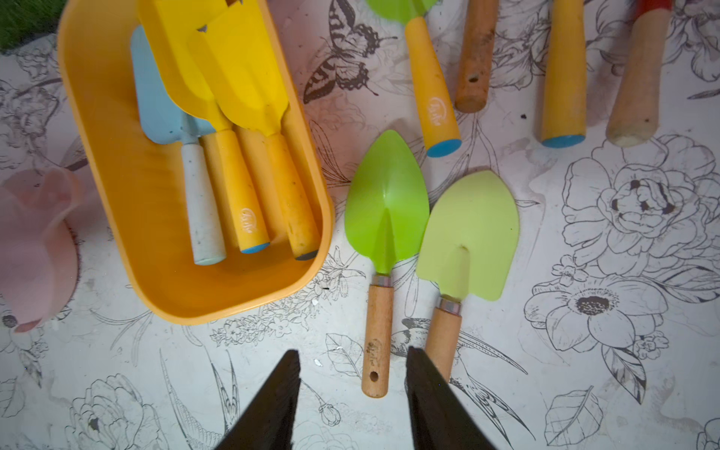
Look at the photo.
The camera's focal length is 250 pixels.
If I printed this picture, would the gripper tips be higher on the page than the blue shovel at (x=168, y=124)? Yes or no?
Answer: No.
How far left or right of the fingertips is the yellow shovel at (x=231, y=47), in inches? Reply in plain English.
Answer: About 4.0 in to the left, I think.
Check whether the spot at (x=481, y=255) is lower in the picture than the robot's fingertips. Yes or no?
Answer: No.
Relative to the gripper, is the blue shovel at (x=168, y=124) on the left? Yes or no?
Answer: Yes.
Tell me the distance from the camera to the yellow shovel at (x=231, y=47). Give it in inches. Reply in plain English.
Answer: The camera is 8.1 in from the yellow shovel at (x=231, y=47).
